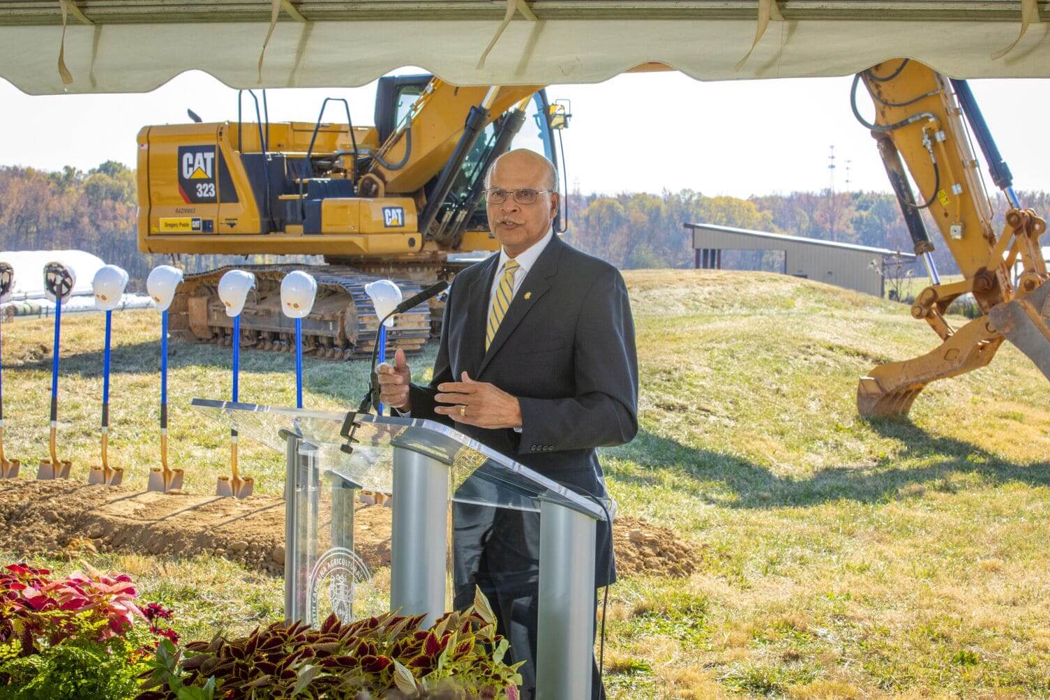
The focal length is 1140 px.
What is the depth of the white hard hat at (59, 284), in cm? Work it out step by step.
Edge pixels: (59, 262), (59, 301)
Actual size ≈ 27.9 cm
Apparent size = 301 − 262 = 39 px
Depth = focal length × actual size / apparent size = 1140 × 27.9 / 39 = 815.5 cm
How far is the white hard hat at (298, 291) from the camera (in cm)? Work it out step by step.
Edge pixels: (299, 270), (299, 319)
Actual size ≈ 30.5 cm
Apparent size = 319 − 270 = 49 px
Depth = focal length × actual size / apparent size = 1140 × 30.5 / 49 = 709.6 cm
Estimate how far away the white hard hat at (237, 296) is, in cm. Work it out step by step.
Edge pixels: (235, 269), (235, 317)
Actual size ≈ 31.1 cm
Apparent size = 317 − 269 = 48 px
Depth = focal length × actual size / apparent size = 1140 × 31.1 / 48 = 738.6 cm
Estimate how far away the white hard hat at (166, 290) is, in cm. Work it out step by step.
Edge pixels: (162, 265), (162, 312)
Actual size ≈ 30.7 cm
Apparent size = 312 − 265 = 47 px
Depth = focal length × actual size / apparent size = 1140 × 30.7 / 47 = 744.6 cm
